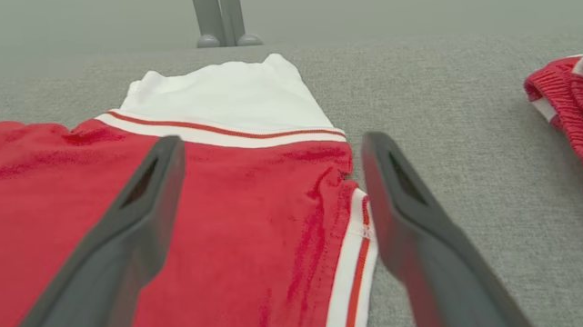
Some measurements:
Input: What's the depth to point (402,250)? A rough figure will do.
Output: 9 cm
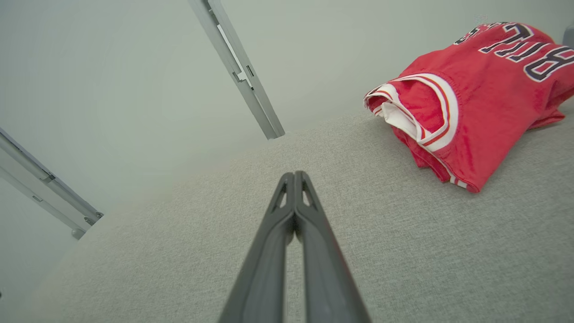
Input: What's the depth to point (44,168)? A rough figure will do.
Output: 93 cm
